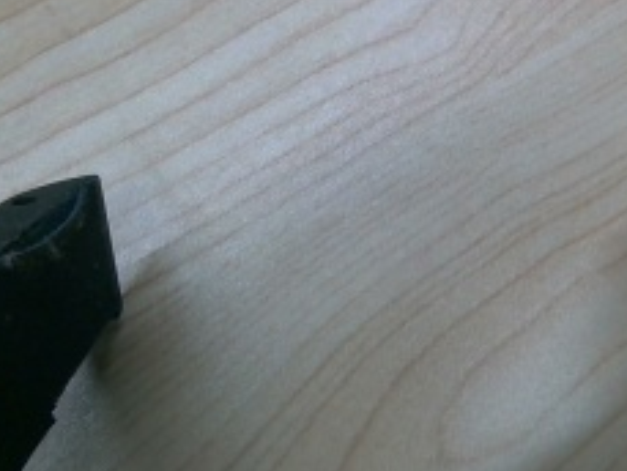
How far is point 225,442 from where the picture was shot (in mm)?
89

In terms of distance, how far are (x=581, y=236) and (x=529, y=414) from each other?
0.03 m

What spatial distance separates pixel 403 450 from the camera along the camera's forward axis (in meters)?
0.09

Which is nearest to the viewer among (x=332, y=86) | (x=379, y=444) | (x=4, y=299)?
(x=4, y=299)

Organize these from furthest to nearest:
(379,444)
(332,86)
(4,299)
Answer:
(332,86) > (379,444) > (4,299)

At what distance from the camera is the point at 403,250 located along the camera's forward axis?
0.10m

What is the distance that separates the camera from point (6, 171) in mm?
108

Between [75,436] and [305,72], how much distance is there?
0.234 feet

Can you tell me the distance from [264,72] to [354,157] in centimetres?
2.5

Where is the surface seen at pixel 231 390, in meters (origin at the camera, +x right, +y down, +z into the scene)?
(-0.012, 0.023, 0.092)

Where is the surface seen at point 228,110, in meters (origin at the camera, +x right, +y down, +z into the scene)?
(-0.015, -0.023, 0.109)

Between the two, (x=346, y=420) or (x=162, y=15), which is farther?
(x=162, y=15)

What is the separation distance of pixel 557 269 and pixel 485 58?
42mm

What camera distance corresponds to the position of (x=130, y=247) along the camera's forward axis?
0.10 meters

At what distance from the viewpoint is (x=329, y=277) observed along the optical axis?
9.6 centimetres

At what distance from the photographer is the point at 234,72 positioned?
11.2 centimetres

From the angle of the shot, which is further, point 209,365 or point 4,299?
point 209,365

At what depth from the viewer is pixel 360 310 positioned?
9.4 centimetres

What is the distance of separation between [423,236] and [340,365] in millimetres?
25

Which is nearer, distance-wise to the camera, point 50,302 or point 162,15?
point 50,302

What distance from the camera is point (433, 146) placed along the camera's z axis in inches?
4.07

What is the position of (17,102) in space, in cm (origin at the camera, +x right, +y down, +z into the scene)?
(-5.4, -2.4, 11.3)

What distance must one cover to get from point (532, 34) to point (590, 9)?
0.01 metres
